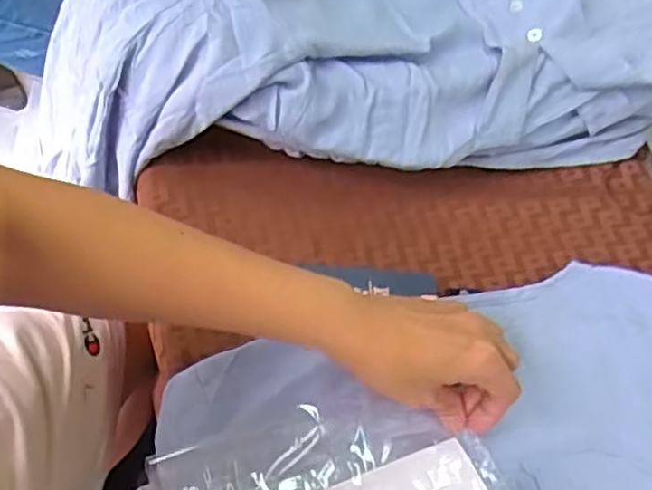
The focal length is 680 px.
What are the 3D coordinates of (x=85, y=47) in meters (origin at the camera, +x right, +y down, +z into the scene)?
(-0.213, -0.175, 0.565)

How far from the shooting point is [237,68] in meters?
0.499

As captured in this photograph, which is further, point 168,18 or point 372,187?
point 372,187

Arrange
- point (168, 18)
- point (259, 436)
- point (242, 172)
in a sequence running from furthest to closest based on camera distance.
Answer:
1. point (242, 172)
2. point (168, 18)
3. point (259, 436)

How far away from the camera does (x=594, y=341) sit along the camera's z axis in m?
0.562

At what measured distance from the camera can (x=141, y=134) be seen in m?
0.524

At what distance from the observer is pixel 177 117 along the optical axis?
1.684ft

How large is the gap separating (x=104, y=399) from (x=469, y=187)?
14.73 inches

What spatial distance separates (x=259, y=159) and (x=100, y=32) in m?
0.175

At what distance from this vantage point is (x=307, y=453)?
465 mm

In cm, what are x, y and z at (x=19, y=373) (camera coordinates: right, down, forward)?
(-25.3, 10.7, 51.9)

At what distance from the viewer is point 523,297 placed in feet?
1.838

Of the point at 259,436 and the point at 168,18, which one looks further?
the point at 168,18

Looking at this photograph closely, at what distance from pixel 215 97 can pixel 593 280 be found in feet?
1.059

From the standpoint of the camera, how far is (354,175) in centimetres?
59.3

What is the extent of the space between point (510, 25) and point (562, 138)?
0.337ft

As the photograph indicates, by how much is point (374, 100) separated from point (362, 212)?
0.092 metres

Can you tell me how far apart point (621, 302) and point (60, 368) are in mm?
457

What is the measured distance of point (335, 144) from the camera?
1.776 feet

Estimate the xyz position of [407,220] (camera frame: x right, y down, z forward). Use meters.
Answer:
(0.060, -0.021, 0.586)

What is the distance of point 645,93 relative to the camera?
24.60 inches

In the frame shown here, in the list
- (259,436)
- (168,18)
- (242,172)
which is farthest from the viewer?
(242,172)

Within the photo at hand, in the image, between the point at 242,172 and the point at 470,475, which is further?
the point at 242,172
